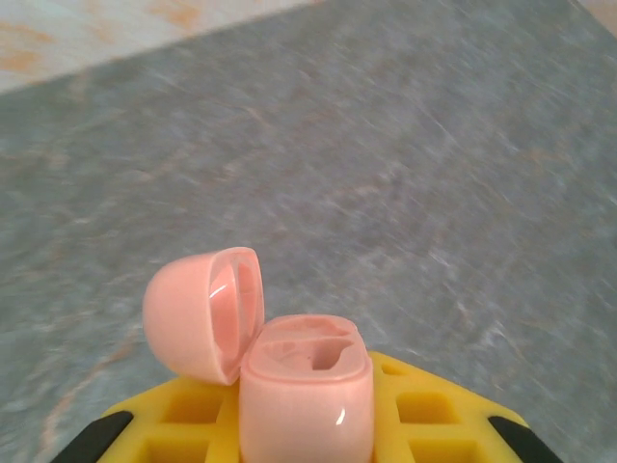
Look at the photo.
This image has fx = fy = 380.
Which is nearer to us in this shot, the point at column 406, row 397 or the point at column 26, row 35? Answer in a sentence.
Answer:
When the point at column 406, row 397 and the point at column 26, row 35 are compared by distance to the camera, the closer is the point at column 406, row 397.
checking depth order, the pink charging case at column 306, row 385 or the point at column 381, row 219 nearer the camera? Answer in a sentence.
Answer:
Between the pink charging case at column 306, row 385 and the point at column 381, row 219, the one closer to the camera is the pink charging case at column 306, row 385.
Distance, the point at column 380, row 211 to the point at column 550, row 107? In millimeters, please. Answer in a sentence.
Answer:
In the real scene, the point at column 380, row 211 and the point at column 550, row 107 are separated by 227 mm, point to point.
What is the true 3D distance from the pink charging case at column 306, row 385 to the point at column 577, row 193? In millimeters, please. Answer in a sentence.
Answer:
The pink charging case at column 306, row 385 and the point at column 577, row 193 are 391 mm apart.
